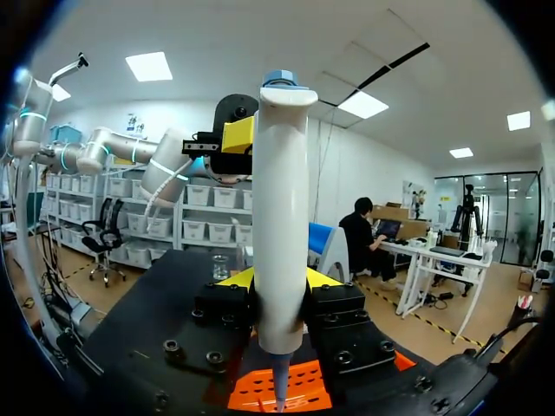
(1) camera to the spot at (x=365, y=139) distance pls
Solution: 3.384 m
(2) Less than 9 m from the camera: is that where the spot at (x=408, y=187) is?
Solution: yes
